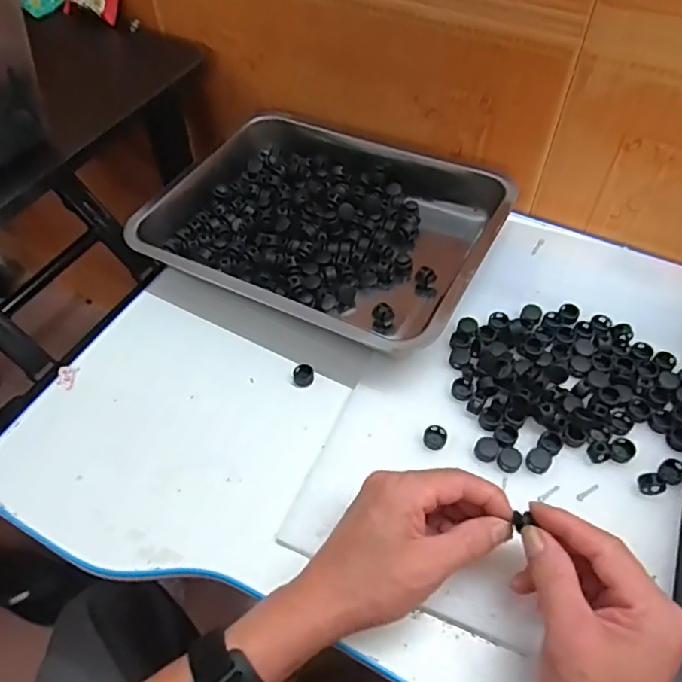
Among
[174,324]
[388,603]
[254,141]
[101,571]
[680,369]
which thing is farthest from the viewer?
[254,141]

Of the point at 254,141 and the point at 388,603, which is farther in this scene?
the point at 254,141

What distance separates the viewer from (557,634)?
1.006 ft

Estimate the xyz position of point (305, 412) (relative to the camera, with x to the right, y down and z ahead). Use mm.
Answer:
(-28, 58, 474)

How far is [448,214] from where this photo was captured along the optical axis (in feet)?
1.920

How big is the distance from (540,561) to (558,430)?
0.436 feet

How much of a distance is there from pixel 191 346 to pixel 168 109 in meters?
0.309

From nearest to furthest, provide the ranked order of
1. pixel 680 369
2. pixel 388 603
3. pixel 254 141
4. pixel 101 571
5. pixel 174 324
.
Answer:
1. pixel 388 603
2. pixel 101 571
3. pixel 680 369
4. pixel 174 324
5. pixel 254 141

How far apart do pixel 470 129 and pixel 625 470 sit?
1.128 feet

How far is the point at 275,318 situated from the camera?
1.696ft

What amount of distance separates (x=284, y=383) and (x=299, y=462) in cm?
7.6

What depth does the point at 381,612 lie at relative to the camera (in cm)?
33.3

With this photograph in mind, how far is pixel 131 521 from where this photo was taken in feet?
1.381

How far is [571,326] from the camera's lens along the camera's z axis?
0.496 metres

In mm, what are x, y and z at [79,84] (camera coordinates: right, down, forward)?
(-290, -285, 647)

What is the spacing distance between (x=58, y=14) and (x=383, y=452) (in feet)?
2.062

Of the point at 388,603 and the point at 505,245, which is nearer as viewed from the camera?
the point at 388,603

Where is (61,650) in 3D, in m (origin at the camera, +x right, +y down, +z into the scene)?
(-0.282, 0.312, 0.588)

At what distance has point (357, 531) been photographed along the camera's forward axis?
34.5 centimetres

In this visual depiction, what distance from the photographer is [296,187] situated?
60.1 centimetres

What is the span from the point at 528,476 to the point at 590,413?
71 millimetres

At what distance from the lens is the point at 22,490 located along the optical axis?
0.439m

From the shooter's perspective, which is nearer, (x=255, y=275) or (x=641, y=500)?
(x=641, y=500)
